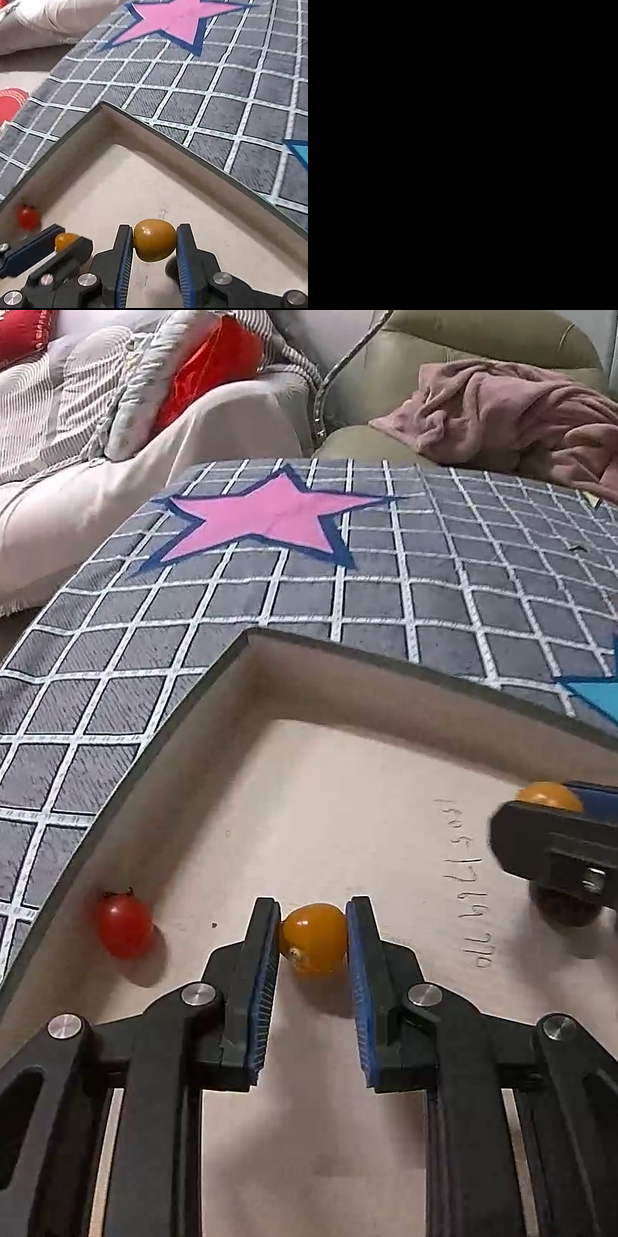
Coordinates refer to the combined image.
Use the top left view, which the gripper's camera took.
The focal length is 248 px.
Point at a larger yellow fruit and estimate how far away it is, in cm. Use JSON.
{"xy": [155, 240], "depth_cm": 11.2}
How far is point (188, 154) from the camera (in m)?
0.157
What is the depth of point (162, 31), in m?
0.300
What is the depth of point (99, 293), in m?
0.076
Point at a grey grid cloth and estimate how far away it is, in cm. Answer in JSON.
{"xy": [239, 106], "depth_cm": 20.2}
